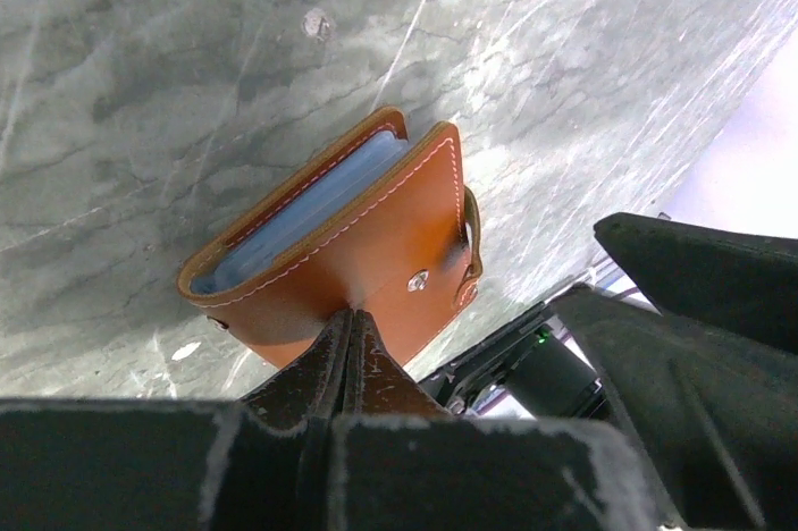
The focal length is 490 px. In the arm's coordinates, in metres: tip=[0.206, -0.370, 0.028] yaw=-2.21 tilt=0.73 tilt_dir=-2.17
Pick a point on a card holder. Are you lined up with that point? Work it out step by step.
Card holder: at (359, 241)
Spot straight below the gripper: (311, 277)
Error right in the image: about 0.003 m
Error up in the image: about 0.032 m
Image right, in the arm's axes = (cos(yaw), sin(yaw)) = (cos(-2.21), sin(-2.21)) = (-0.597, -0.803)
Image up, in the arm's axes = (-sin(yaw), cos(yaw)) = (0.803, -0.597)
Move = error right * image right + error up * image up = 0.003 * (-0.597, -0.803) + 0.032 * (0.803, -0.597) = (0.024, -0.022) m
Goal = tip + move = (0.206, -0.370) + (0.024, -0.022) = (0.230, -0.392) m
Length of the move = sqrt(0.024^2 + (-0.022)^2) = 0.033 m
Lined up (within 0.02 m)? 0.033 >= 0.02, so no
